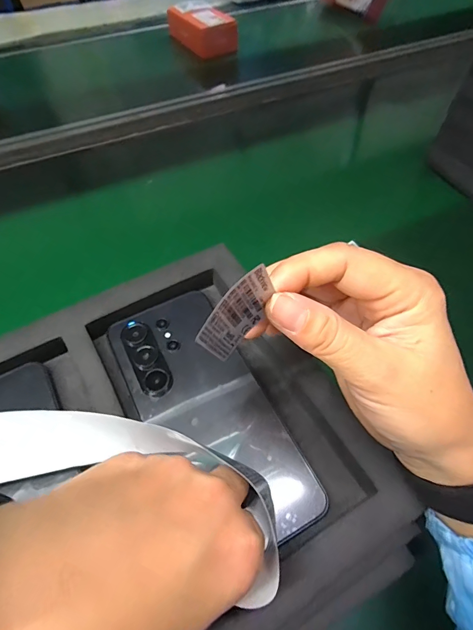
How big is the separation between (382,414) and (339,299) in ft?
0.187

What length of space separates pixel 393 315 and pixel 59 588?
0.473 ft

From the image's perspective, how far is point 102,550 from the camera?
0.107m

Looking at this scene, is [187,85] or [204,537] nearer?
[204,537]

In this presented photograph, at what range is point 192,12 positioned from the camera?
0.880 m

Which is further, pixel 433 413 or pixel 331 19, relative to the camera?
pixel 331 19

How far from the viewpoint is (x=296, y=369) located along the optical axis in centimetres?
23.4

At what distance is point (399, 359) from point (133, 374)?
167 mm

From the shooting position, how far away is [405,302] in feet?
0.489

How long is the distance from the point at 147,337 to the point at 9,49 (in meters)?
1.135

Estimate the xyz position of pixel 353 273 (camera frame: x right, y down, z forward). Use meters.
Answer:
(0.047, -0.017, 0.148)

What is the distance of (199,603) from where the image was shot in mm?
116

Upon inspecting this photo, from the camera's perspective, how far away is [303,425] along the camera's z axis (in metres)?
0.235

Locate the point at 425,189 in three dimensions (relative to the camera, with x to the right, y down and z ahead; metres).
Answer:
(0.311, -0.208, 0.611)

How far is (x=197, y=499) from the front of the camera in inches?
5.34

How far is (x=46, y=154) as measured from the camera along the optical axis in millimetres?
659

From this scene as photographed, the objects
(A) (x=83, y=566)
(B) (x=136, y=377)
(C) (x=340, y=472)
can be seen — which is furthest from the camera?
(B) (x=136, y=377)

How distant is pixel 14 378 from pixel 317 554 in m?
0.212

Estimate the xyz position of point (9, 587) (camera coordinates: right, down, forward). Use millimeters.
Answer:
(-57, 68, 93)

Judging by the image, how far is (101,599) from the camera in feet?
0.324

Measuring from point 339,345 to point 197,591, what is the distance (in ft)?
0.316

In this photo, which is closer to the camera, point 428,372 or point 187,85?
point 428,372

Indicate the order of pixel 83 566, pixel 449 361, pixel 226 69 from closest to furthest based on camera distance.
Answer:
pixel 83 566 → pixel 449 361 → pixel 226 69
